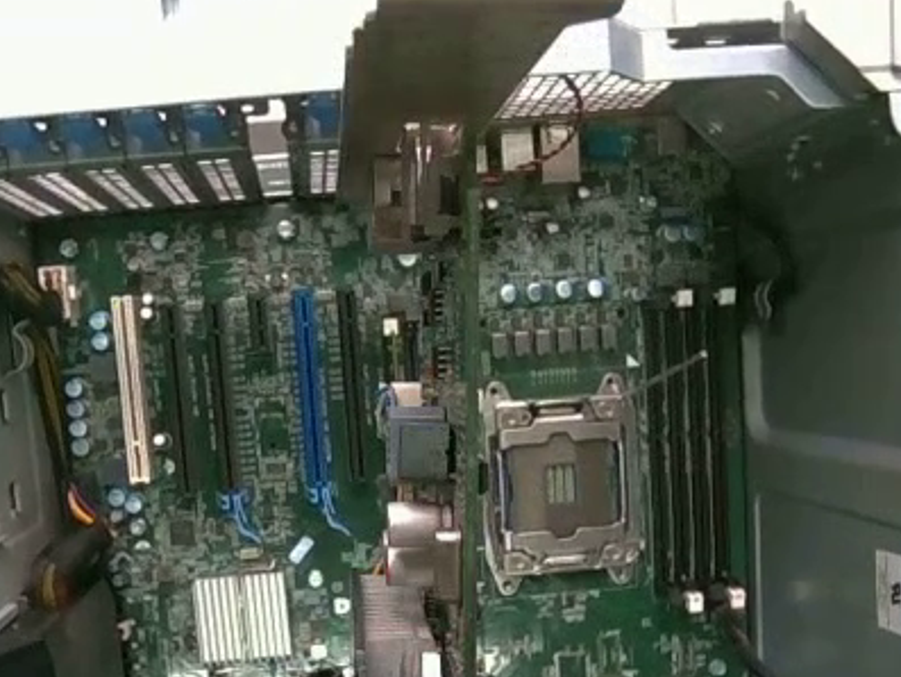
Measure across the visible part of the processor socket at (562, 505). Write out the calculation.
Actual size ≈ 8.2 cm
Endpoints: (555, 401), (567, 571)
Size in pixels = √((567 − 555)² + (571 − 401)²) = 170 px
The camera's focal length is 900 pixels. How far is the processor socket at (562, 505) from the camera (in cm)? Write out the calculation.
Depth = focal length × actual size / size in pixels = 900 × 8.2 / 170 = 43.4 cm
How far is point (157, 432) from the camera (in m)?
0.419
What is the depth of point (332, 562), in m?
0.429
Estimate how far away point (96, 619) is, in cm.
37.7
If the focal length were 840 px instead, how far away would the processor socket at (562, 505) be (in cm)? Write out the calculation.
Depth = focal length × actual size / size in pixels = 840 × 8.2 / 170 = 40.5 cm
